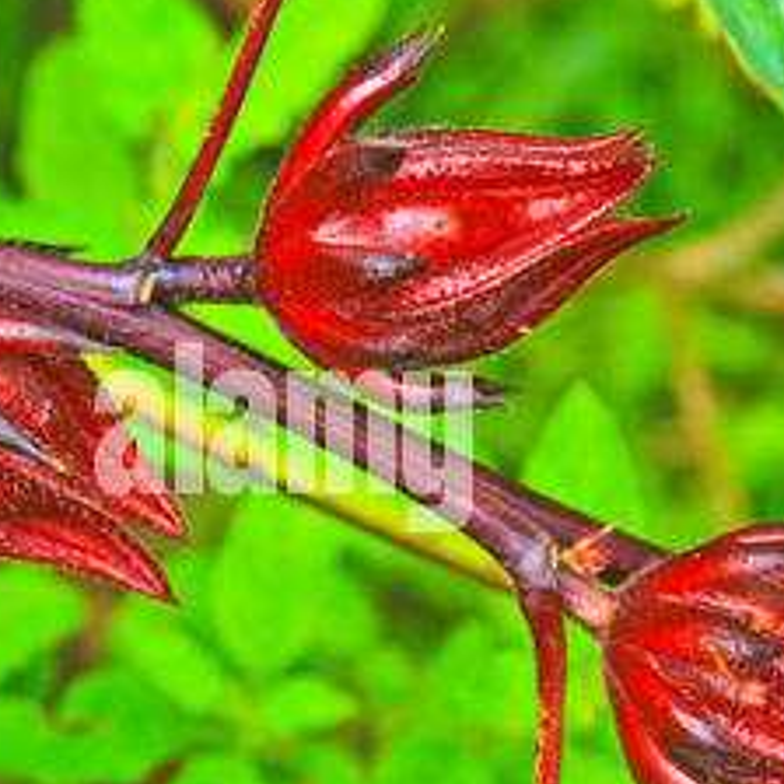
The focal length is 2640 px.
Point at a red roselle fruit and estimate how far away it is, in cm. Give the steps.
Location: (435, 229)
Edges: (257, 257), (673, 222)
Span in pixels = sqrt((673 - 257)^2 + (257 - 222)^2) = 417 px
Actual span: about 4.2 cm
Distance from the camera = focal length * actual span / span in pixels = 2640 * 4.2 / 417 = 26.6 cm
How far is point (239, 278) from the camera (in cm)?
27.2
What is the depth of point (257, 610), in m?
0.390
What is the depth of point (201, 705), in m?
0.383
